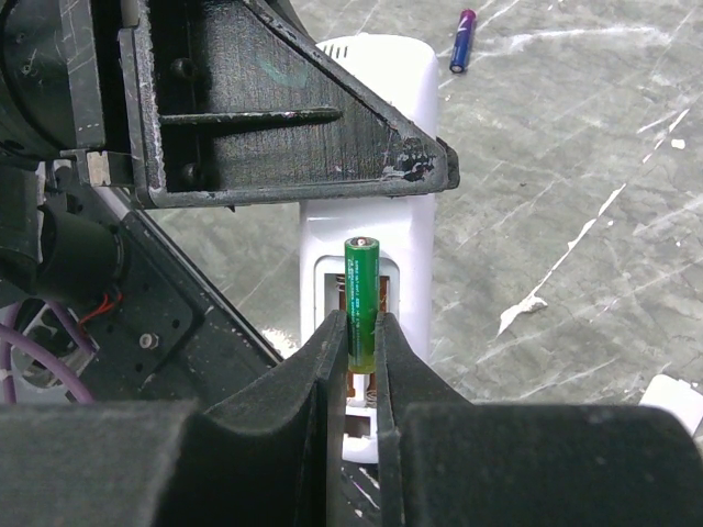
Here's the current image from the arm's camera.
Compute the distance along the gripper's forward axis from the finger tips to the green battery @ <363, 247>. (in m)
0.009 meters

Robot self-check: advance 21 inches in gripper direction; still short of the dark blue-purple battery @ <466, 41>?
nope

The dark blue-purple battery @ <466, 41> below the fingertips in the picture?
nope

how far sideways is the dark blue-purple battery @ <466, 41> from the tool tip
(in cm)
right: 6.3 centimeters

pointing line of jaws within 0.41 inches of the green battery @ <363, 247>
nope

